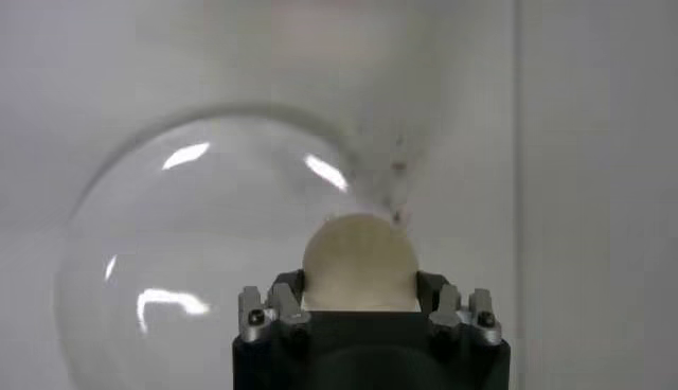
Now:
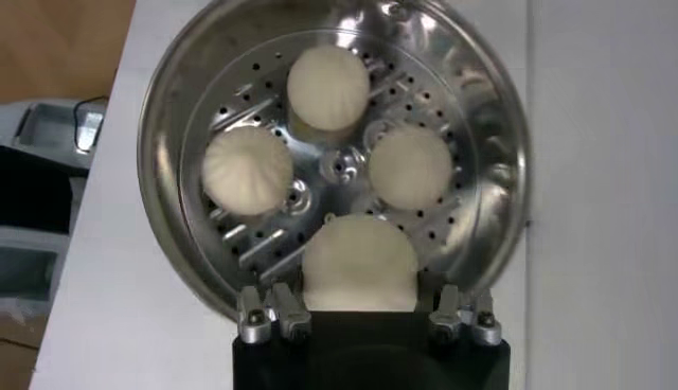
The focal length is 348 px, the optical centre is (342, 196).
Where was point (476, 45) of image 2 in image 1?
out of view
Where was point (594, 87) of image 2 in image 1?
out of view
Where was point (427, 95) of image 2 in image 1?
out of view
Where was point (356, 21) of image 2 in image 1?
out of view
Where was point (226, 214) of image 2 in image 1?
out of view
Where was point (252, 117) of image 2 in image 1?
out of view
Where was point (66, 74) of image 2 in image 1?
out of view
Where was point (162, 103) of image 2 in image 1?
out of view
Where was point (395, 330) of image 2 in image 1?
on the gripper
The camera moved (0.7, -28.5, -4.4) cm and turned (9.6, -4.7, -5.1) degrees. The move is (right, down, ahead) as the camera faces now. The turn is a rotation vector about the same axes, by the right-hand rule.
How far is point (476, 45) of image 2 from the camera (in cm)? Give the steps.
Same point in image 1: out of view, so can't triangulate
Depth by eye ≈ 28.9 cm
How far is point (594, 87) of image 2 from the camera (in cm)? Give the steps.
Same point in image 1: out of view, so can't triangulate
Depth by eye ≈ 56.1 cm
